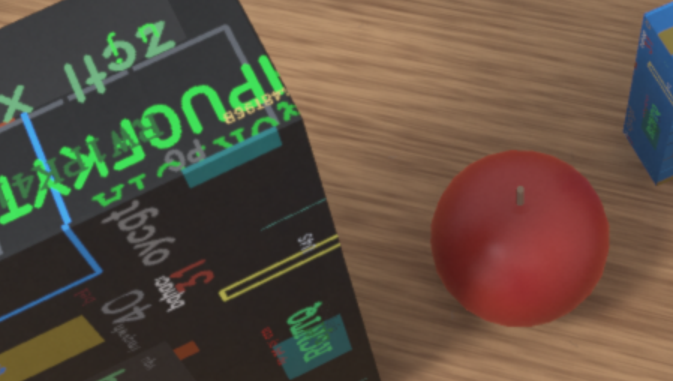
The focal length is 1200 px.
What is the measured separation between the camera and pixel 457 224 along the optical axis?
422mm

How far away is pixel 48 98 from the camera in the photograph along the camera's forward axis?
278 millimetres

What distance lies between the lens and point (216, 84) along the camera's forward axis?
0.274 meters

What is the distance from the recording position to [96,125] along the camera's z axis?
0.273m

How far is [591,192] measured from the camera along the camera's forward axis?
0.427 metres

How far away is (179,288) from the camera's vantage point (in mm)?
308

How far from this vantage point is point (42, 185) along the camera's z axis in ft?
0.877

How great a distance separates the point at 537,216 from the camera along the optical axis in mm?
413

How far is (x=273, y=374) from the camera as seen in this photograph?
1.262 feet
